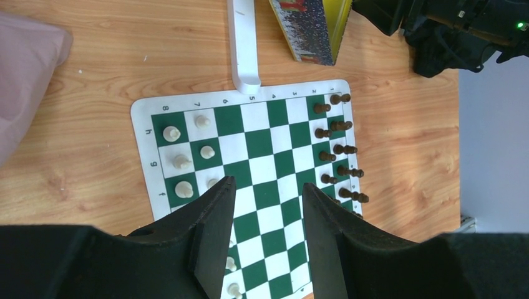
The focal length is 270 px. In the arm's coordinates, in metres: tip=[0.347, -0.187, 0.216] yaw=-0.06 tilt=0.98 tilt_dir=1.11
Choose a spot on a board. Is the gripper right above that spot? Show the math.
Board: pixel (263, 141)
Where the gripper would land: (190, 167)
Offset right in the image: about 0.107 m
Offset up in the image: about 0.032 m
Image right, in the arm's axes = (cos(yaw), sin(yaw)) = (cos(-0.06), sin(-0.06)) = (0.998, -0.060)
Image up, in the arm's axes = (-sin(yaw), cos(yaw)) = (0.060, 0.998)
Move = offset right * image right + offset up * image up = 0.107 * (0.998, -0.060) + 0.032 * (0.060, 0.998) = (0.109, 0.026) m
Goal = tip + move = (0.347, -0.187) + (0.109, 0.026) = (0.456, -0.161) m
Distance to move = sqrt(0.109^2 + 0.026^2) = 0.112 m
Lined up (within 0.02 m)? 0.112 >= 0.02, so no
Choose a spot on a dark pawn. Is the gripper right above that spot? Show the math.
Dark pawn: pixel (322, 133)
Where the gripper would land: (190, 167)
Offset right in the image: about 0.200 m
Offset up in the image: about 0.048 m
Image right, in the arm's axes = (cos(yaw), sin(yaw)) = (cos(-0.06), sin(-0.06)) = (0.998, -0.060)
Image up, in the arm's axes = (-sin(yaw), cos(yaw)) = (0.060, 0.998)
Move = offset right * image right + offset up * image up = 0.200 * (0.998, -0.060) + 0.048 * (0.060, 0.998) = (0.202, 0.036) m
Goal = tip + move = (0.347, -0.187) + (0.202, 0.036) = (0.549, -0.151) m
Distance to move = sqrt(0.202^2 + 0.036^2) = 0.205 m
Lined up (within 0.02 m)? 0.205 >= 0.02, so no
